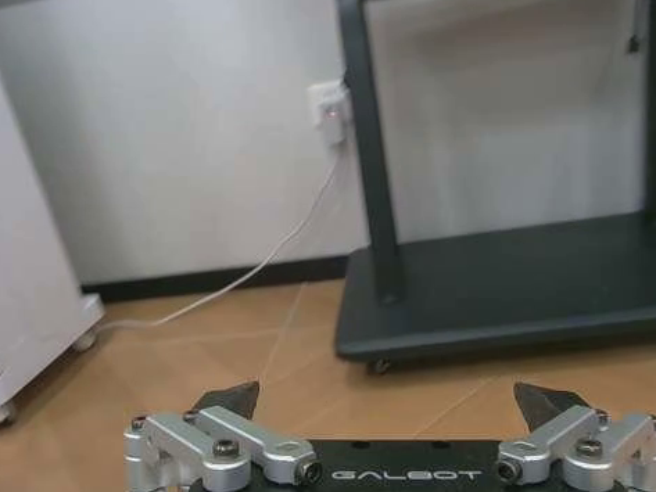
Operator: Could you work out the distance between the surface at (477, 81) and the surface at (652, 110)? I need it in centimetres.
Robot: Approx. 32.4 cm
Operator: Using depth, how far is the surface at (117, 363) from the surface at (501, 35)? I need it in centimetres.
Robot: Approx. 98.0 cm
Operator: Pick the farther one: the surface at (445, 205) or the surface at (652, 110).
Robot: The surface at (445, 205)
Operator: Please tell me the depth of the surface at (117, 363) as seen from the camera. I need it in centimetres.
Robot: Approx. 106.8 cm
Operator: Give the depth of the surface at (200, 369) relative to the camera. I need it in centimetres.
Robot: Approx. 98.3 cm
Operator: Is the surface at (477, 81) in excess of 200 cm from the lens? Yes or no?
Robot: No
